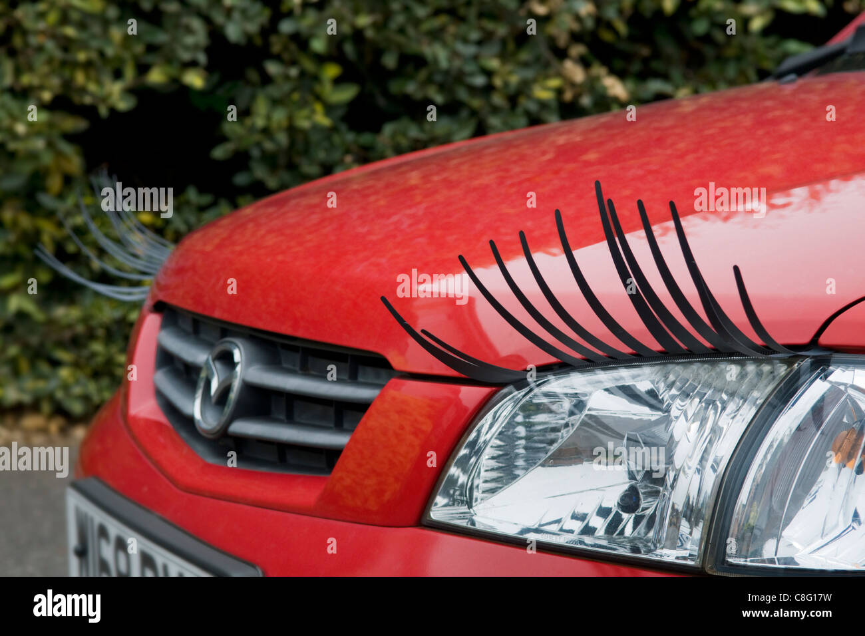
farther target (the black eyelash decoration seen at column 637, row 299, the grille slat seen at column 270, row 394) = the grille slat
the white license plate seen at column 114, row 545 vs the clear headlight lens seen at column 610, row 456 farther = the white license plate
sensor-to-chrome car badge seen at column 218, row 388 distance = 4.0 feet
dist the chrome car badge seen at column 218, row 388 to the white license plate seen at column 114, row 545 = 0.6 feet
